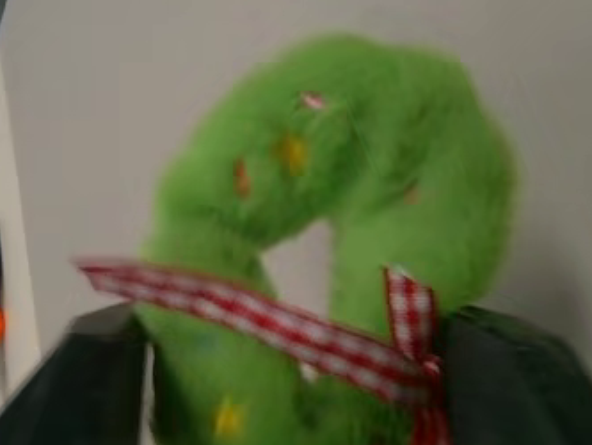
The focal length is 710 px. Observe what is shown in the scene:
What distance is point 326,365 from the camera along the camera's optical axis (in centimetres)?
8.8

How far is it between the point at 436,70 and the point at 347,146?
1.9 centimetres

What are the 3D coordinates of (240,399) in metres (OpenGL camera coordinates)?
(-0.007, -0.022, -0.087)

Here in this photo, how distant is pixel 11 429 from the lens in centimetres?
6.7

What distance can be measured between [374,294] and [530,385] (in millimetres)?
28

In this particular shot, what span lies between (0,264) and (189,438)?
0.552m

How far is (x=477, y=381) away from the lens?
0.292ft

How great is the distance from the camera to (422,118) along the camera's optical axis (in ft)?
0.332

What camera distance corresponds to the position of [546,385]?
77 mm

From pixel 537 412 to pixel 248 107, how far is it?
0.057 metres

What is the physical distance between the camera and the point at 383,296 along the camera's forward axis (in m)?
0.099

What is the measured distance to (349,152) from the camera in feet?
0.328

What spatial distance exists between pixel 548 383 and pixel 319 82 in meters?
0.051

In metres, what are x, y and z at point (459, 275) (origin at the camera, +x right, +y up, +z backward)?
(0.022, -0.007, -0.099)

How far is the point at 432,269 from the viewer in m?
0.099

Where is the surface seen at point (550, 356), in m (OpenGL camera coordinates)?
(0.029, -0.015, -0.082)

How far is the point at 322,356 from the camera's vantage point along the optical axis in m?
0.088
